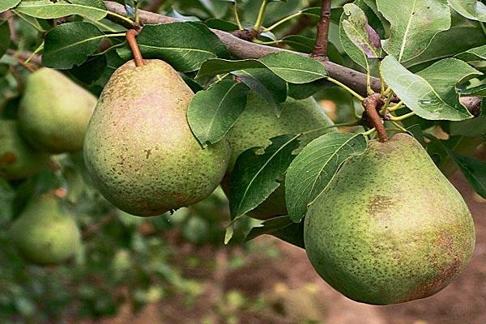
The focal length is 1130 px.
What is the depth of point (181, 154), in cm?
52.9
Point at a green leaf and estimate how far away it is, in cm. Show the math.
Pixel: (274, 64)
Opposite edges: (201, 67), (324, 67)
Apparent span = 324 - 201 = 123 px
True span ≈ 5.9 cm
Depth = focal length × true span / apparent span = 1130 × 5.9 / 123 = 54.2 cm
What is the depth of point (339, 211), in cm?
50.9
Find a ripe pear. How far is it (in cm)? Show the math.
Pixel: (390, 226)
Opposite edges: (317, 271), (453, 187)
Apparent span = √((453 - 317)² + (271 - 187)²) = 160 px
True span ≈ 7.1 cm
Depth = focal length × true span / apparent span = 1130 × 7.1 / 160 = 50.1 cm
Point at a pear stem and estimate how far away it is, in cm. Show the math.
Pixel: (375, 115)
Opposite edges: (370, 95), (383, 142)
Apparent span = √((383 - 370)² + (142 - 95)²) = 49 px
True span ≈ 2.2 cm
Depth = focal length × true span / apparent span = 1130 × 2.2 / 49 = 50.7 cm
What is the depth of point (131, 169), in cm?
52.2
